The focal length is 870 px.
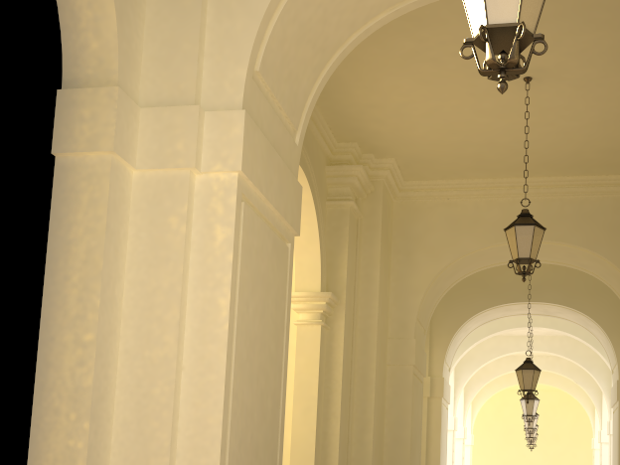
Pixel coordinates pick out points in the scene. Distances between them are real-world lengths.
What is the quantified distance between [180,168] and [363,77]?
18.6ft

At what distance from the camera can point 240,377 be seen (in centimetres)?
586

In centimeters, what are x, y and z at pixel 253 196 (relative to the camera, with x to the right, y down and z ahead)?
(-39, -24, 627)

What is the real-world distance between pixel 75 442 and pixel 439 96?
7.65 m

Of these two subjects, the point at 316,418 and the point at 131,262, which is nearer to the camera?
the point at 131,262

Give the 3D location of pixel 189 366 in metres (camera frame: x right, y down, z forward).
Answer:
(-0.79, 0.87, 5.66)

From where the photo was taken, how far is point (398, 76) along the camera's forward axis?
1112 cm

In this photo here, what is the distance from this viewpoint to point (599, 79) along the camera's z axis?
35.6 ft

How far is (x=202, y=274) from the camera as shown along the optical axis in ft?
19.1

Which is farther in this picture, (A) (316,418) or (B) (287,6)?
(A) (316,418)

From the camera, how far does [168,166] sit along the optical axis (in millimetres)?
5957

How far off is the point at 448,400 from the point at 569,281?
3705 mm

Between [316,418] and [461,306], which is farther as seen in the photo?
[461,306]

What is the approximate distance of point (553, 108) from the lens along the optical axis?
11674 mm

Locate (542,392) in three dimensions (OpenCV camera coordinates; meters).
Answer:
(10.63, 7.25, 38.66)

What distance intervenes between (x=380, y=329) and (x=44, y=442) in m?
8.47

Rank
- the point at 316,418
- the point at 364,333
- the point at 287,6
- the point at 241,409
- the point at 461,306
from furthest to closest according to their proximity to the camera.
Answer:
the point at 461,306
the point at 364,333
the point at 316,418
the point at 287,6
the point at 241,409

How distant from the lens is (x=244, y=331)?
19.6 feet

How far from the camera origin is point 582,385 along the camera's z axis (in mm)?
29543

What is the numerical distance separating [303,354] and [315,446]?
1309mm

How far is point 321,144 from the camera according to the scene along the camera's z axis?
12738 mm

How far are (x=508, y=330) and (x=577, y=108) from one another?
496 inches

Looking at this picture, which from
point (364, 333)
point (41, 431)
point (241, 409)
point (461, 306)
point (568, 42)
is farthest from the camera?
point (461, 306)
